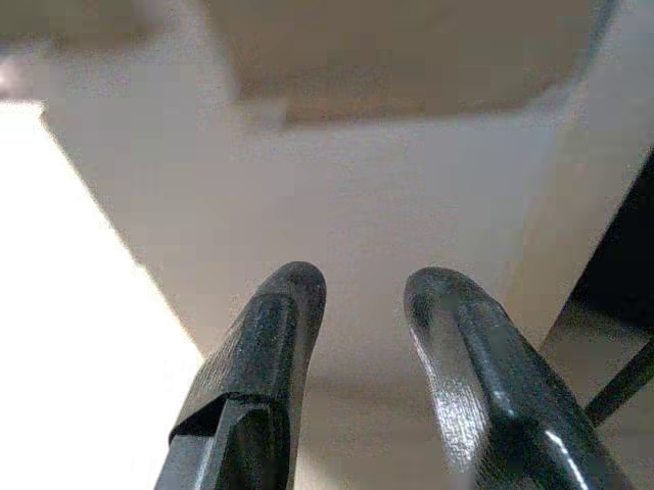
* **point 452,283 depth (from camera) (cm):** 8.6
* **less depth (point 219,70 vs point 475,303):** point 475,303
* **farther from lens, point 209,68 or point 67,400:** point 67,400
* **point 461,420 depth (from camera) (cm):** 7.0
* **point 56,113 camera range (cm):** 41.1
